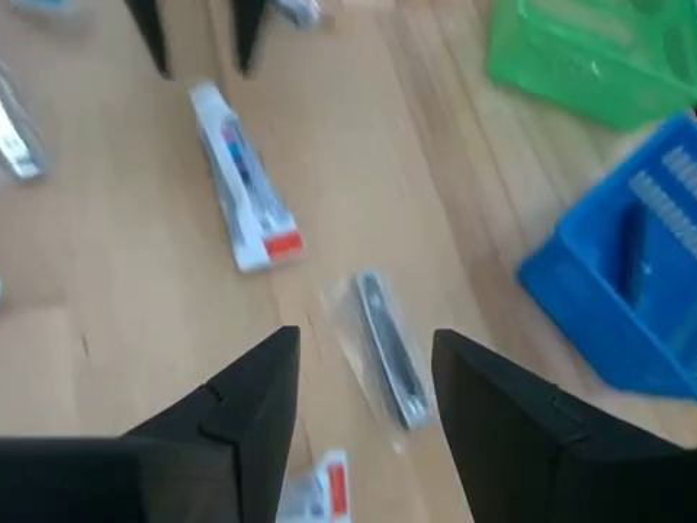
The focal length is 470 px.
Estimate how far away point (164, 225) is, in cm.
23.0
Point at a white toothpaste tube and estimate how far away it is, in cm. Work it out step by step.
Location: (266, 238)
Edge pixels: (214, 85), (273, 263)
Size in pixels = sqrt((273 - 214)**2 + (263 - 85)**2) = 188 px
Real size ~ 10.1 cm
Depth = focal length * real size / size in pixels = 470 * 10.1 / 188 = 25.2 cm
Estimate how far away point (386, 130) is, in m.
0.29
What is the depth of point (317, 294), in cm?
23.8
